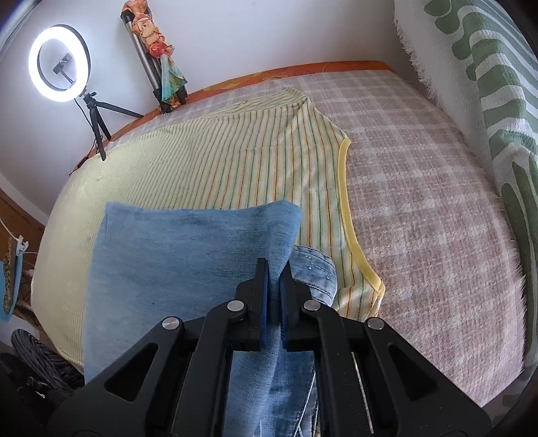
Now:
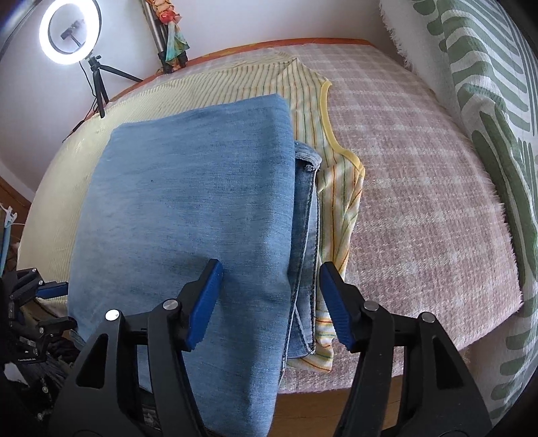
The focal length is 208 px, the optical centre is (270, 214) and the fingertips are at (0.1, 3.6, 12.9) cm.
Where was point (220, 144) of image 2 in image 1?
[222, 274]
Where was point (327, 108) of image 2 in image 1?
[346, 182]
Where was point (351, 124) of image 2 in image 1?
[375, 206]
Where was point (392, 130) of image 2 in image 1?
[421, 210]
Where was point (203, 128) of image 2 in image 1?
[200, 242]
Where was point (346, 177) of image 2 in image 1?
[363, 299]
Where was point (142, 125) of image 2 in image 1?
[134, 212]
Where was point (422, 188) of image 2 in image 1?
[445, 291]
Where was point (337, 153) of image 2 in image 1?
[356, 265]
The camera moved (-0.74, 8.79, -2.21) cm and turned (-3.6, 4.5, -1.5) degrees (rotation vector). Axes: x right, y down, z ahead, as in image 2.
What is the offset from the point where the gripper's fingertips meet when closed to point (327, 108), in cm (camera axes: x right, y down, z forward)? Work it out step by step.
Match in image 1: (346, 182)
Lens distortion: too large to triangulate
Depth ≈ 22.5 cm
Right of the camera ≈ 7.0 cm
Down from the camera ≈ -13.1 cm
From the fingertips = (right, down, depth) − fingertips = (7.0, -13.1, 22.5) − (0.1, 3.6, 12.9) = (6.9, -16.7, 9.6) cm
Between the fingers? no
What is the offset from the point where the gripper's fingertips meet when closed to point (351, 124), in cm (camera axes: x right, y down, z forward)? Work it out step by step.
Match in image 1: (375, 206)
Lens distortion: too large to triangulate
Depth ≈ 21.0 cm
Right of the camera ≈ 9.4 cm
Down from the camera ≈ -10.4 cm
From the fingertips = (right, down, depth) − fingertips = (9.4, -10.4, 21.0) − (0.1, 3.6, 12.9) = (9.3, -14.0, 8.1) cm
Between the fingers? no
